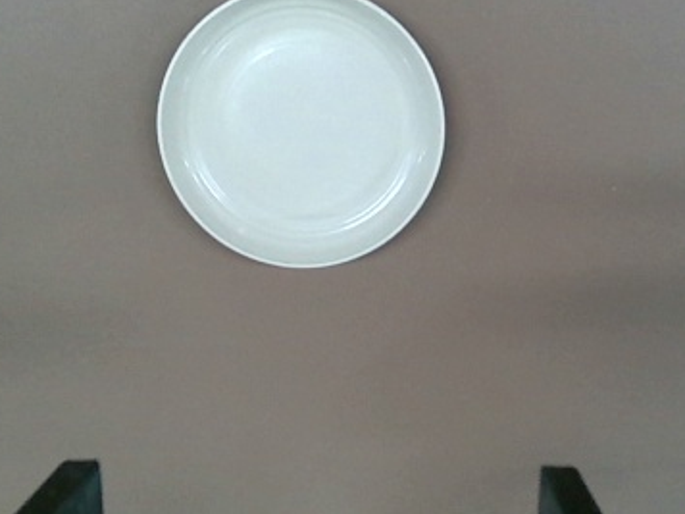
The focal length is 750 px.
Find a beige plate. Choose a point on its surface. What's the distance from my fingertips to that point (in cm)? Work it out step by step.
Where the fingertips would meet: at (327, 482), depth: about 16.4 cm
Beige plate: at (299, 124), depth: about 53.5 cm
Ahead = object depth - fingertip depth = 53.5 - 16.4 = 37.1 cm
Right of the fingertips: about -4.4 cm
Down from the fingertips: about -12.2 cm
Total distance = sqrt(ahead^2 + right^2 + down^2) = sqrt(37.1^2 + (-4.4)^2 + (-12.2)^2) = 39.3 cm
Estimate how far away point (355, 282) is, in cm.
56.7
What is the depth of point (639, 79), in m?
0.533
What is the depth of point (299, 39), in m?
0.520
